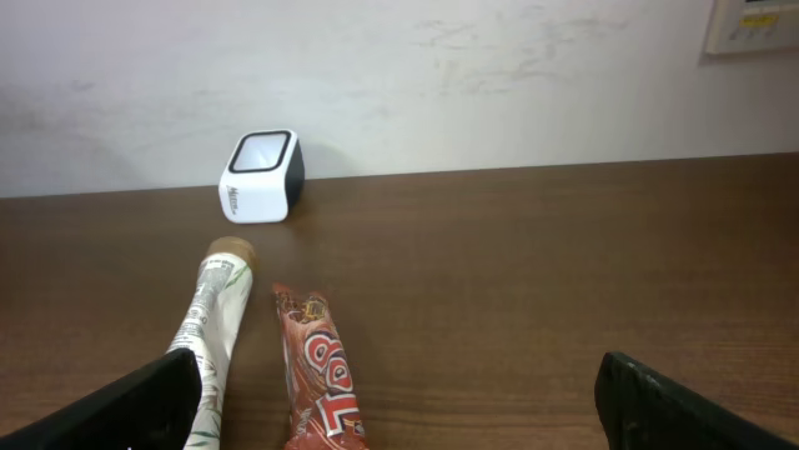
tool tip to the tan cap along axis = 27.2 centimetres
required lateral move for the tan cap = left
